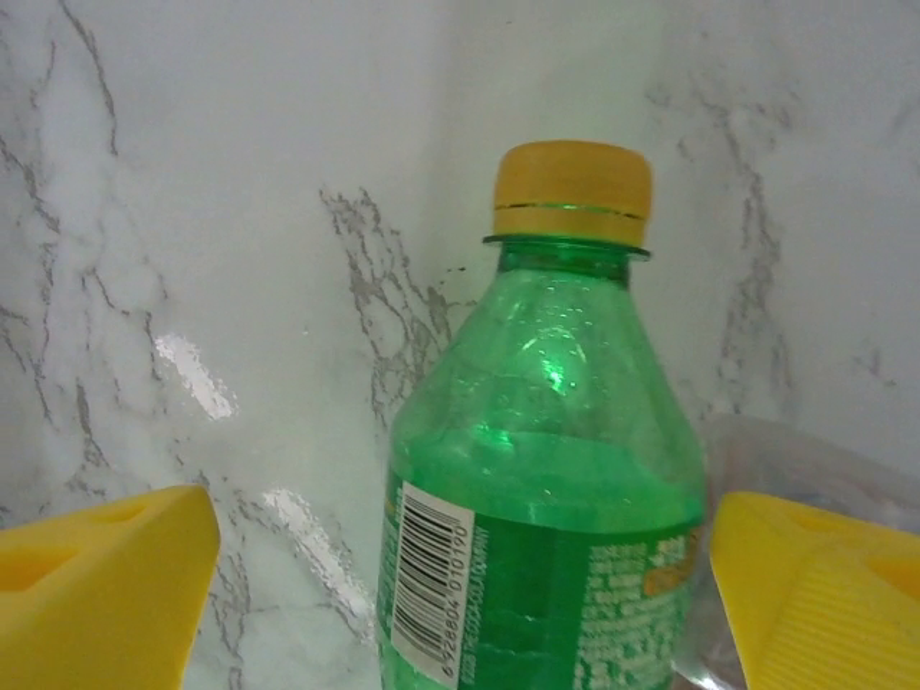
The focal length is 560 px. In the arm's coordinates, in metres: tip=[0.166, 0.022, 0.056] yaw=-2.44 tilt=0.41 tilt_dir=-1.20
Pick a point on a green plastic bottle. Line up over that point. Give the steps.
Green plastic bottle: at (544, 488)
Spot straight below the gripper: (463, 518)
Gap right in the image ~ 0.011 m
Gap up in the image ~ 0.009 m
Image right, in the arm's axes = (cos(yaw), sin(yaw)) = (cos(-2.44), sin(-2.44)) = (-0.764, -0.645)
Image up, in the arm's axes = (-sin(yaw), cos(yaw)) = (0.645, -0.764)
Move = gap right * image right + gap up * image up = 0.011 * (-0.764, -0.645) + 0.009 * (0.645, -0.764) = (-0.003, -0.014) m
Goal = tip + move = (0.166, 0.022) + (-0.003, -0.014) = (0.163, 0.008) m
Length of the move = sqrt((-0.003)**2 + (-0.014)**2) = 0.014 m
Already lined up (within 0.02 m)? 0.014 < 0.02, so yes
